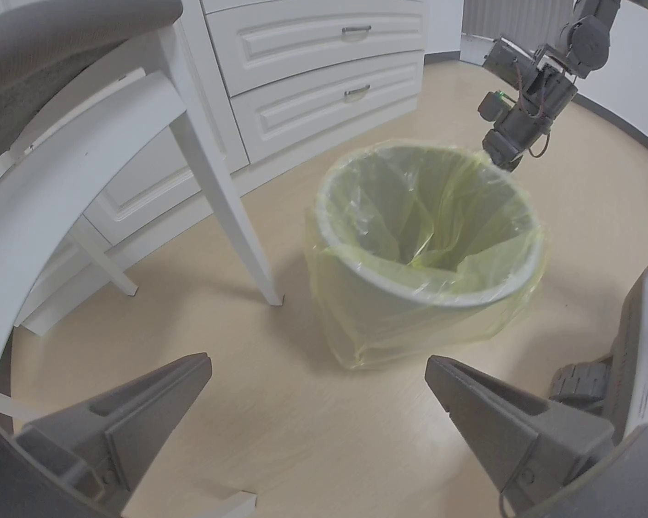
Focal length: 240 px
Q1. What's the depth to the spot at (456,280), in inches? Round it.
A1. approximately 7in

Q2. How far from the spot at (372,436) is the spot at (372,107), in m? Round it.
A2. approximately 0.89m

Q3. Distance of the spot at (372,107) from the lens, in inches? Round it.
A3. approximately 28in

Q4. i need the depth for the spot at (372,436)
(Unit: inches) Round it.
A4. approximately 12in

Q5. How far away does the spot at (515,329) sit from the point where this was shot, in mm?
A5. approximately 349mm

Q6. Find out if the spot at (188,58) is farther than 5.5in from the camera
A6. yes

